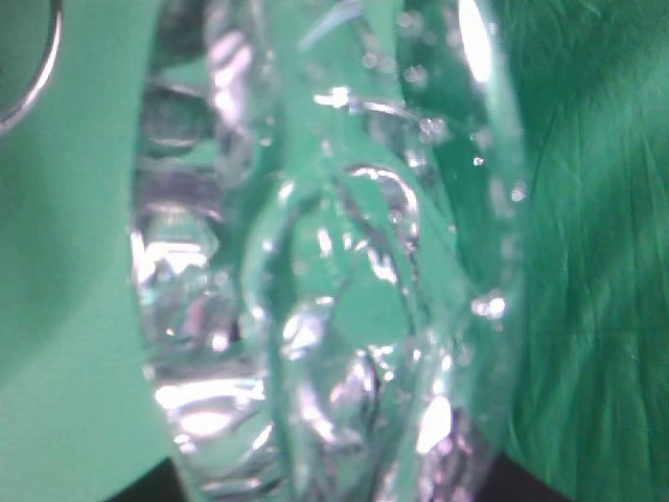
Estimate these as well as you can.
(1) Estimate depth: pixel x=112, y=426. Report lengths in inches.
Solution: ~7.5 inches
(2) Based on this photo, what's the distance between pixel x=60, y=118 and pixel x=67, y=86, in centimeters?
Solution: ~1.4 centimeters
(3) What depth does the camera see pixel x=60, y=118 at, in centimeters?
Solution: ~18.8 centimeters
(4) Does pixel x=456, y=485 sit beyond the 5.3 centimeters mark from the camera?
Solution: yes
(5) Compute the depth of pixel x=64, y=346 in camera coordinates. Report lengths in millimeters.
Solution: ~177 millimeters
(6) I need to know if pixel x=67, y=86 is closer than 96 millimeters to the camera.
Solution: no
